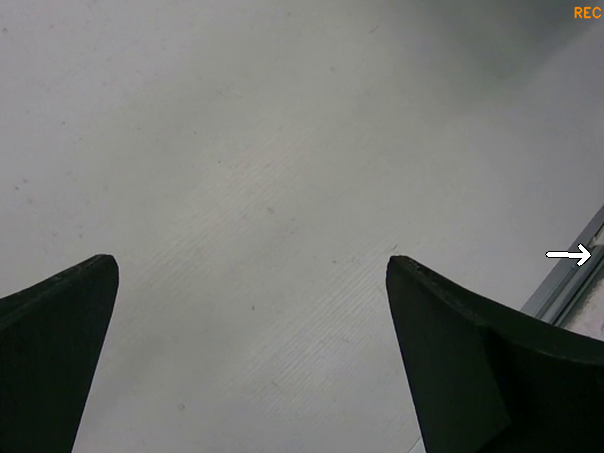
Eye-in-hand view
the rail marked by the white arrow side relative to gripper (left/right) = Right
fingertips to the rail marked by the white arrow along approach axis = 6.1 inches
